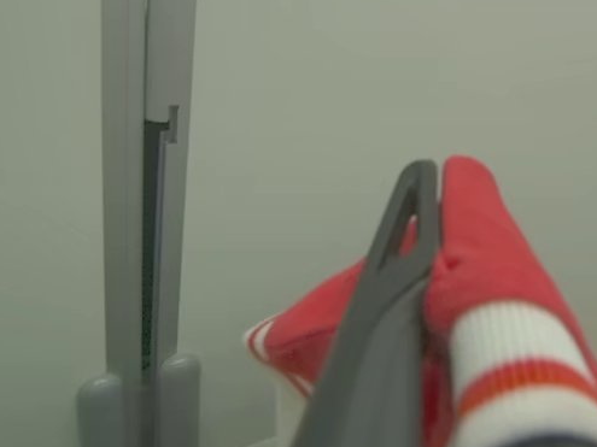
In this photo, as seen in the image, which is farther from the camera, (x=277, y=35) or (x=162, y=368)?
(x=162, y=368)

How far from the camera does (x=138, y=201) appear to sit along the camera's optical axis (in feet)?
1.832

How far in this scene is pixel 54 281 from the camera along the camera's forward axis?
55.8 cm

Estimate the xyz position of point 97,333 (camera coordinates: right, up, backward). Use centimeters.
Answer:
(-17.1, -9.4, -59.5)

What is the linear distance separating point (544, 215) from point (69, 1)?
59.9 centimetres

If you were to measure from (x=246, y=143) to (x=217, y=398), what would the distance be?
285 millimetres

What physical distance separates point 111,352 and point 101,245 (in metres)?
0.112

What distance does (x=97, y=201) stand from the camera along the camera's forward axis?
1.776ft

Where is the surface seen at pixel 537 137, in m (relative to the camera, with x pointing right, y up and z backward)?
(0.295, 0.104, -0.696)

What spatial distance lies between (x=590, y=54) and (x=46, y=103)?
58.5 centimetres

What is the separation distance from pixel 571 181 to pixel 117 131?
1.848ft

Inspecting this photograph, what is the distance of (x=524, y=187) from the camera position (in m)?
0.722

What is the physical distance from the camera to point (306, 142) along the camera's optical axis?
58.6cm

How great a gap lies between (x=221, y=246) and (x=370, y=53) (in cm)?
23.4

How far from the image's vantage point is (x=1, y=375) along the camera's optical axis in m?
0.579

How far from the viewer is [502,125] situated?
0.666m

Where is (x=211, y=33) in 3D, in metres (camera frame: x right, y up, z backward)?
(-0.073, 0.159, -0.508)

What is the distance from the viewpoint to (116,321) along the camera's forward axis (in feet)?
1.972

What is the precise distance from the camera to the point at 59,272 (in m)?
0.557
